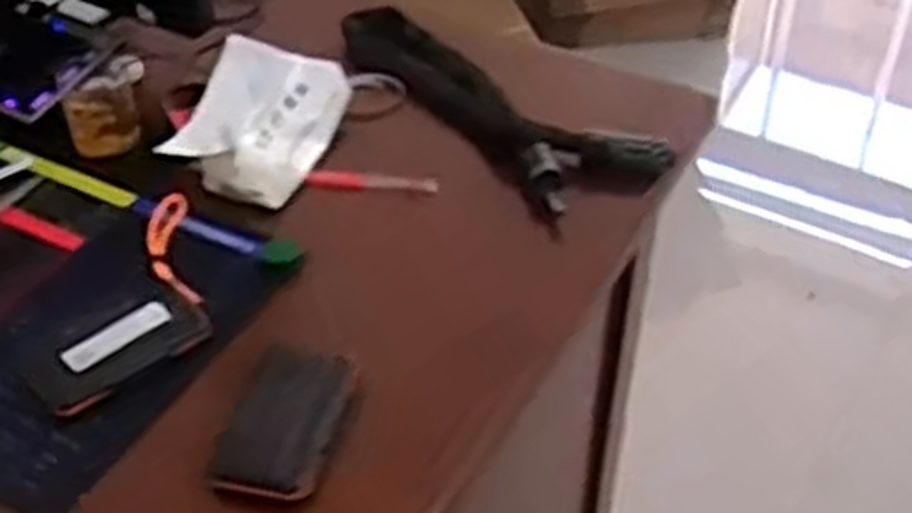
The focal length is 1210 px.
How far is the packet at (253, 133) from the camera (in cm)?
110.5
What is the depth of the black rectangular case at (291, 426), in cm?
84.9
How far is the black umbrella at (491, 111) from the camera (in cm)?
115.8
